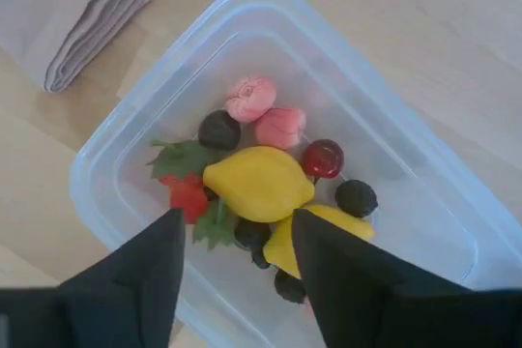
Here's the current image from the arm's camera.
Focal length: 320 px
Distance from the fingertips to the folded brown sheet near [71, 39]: 158 mm.
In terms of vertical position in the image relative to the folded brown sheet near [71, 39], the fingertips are further down.
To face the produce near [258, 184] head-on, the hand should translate 9 mm to the right and 2 mm up.
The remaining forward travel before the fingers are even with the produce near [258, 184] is 36 mm.
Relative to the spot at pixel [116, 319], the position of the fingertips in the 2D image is higher.
